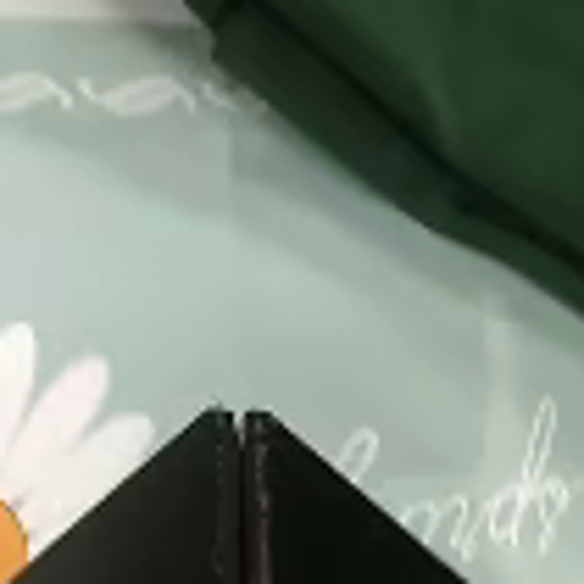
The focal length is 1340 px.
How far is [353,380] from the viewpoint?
378mm

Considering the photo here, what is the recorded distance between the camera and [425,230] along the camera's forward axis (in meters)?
0.391

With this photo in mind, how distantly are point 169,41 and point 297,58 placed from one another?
0.115ft

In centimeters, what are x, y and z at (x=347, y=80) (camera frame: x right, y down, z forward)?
(1.5, -5.8, 36.6)

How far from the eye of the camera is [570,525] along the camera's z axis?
0.413 m

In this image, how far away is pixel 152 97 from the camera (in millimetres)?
351

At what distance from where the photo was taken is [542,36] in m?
0.375

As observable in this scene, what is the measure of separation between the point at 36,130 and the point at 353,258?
0.098 meters

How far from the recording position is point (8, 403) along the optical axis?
33.1 centimetres

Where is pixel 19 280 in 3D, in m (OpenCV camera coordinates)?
(-0.068, -0.003, 0.333)

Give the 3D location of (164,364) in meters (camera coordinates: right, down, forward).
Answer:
(-0.034, 0.019, 0.351)

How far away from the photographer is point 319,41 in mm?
352

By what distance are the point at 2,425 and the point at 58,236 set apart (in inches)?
1.94

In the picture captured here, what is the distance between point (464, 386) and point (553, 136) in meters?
0.077

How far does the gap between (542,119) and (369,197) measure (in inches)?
2.09

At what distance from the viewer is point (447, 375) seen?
393 millimetres

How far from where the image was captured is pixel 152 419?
34.9 centimetres
